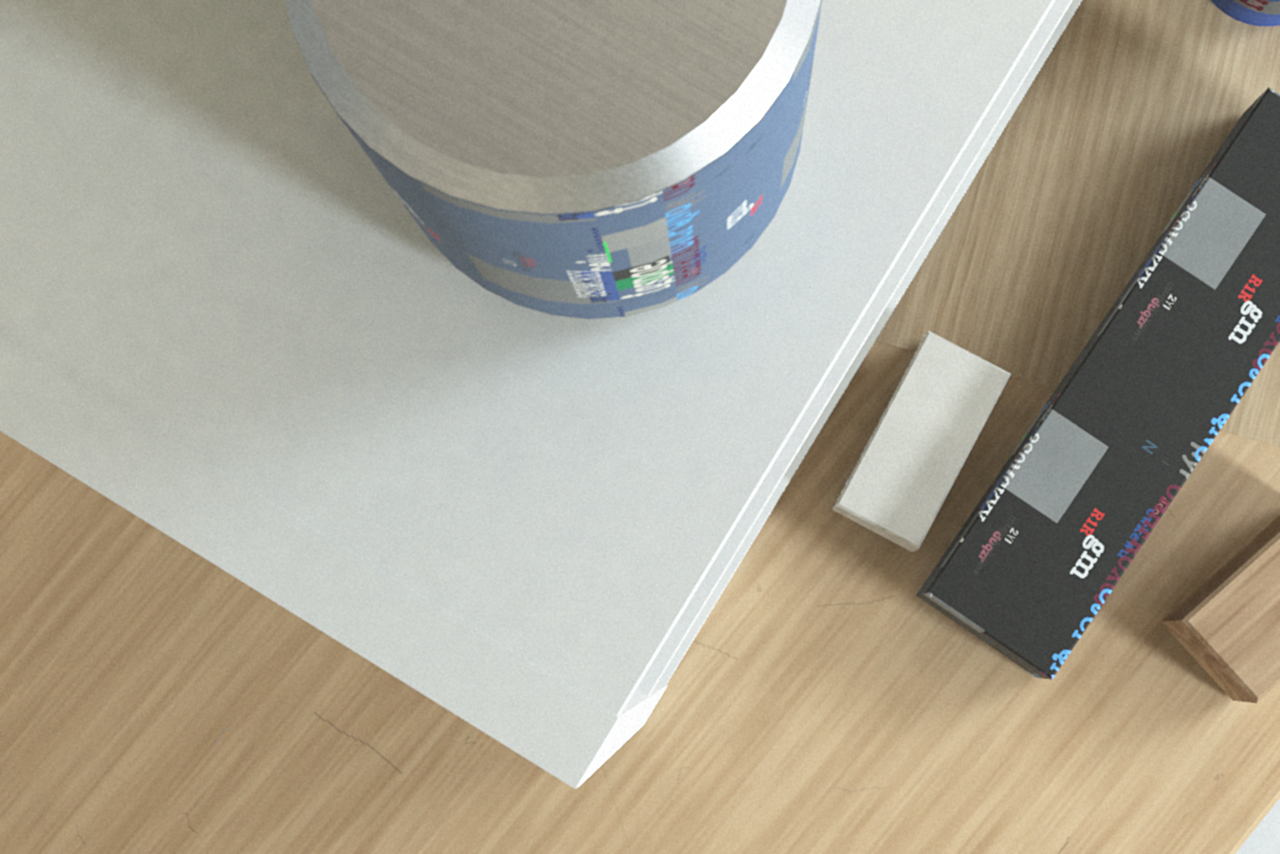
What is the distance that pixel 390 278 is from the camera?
42.0 centimetres

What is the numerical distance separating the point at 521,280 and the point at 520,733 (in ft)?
0.275

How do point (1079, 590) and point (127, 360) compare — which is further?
point (1079, 590)

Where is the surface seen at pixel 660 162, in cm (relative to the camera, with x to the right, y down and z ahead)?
(0.3, -3.5, 31.0)

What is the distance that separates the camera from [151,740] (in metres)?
0.753

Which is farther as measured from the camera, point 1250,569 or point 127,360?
point 1250,569

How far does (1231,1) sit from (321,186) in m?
0.419

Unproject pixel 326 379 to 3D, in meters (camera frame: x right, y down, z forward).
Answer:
(-0.056, -0.008, 0.419)

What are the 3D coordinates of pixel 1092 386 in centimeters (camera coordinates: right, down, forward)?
(13.8, -1.2, 71.4)

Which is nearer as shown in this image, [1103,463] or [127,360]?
[127,360]

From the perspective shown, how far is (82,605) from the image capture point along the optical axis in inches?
29.82

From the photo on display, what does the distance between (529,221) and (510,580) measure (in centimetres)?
11.0

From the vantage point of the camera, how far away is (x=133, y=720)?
75.3 cm

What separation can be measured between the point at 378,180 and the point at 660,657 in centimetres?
18.9

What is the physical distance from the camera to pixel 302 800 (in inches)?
29.49

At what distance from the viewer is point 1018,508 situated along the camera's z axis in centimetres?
71.2

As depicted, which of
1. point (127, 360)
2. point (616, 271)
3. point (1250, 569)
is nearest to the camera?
point (616, 271)

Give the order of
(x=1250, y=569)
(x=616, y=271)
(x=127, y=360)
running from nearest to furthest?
1. (x=616, y=271)
2. (x=127, y=360)
3. (x=1250, y=569)

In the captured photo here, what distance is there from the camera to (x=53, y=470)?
76.2 cm

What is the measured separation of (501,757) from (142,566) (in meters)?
0.132

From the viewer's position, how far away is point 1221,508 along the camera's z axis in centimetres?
74.7

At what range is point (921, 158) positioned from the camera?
419 millimetres
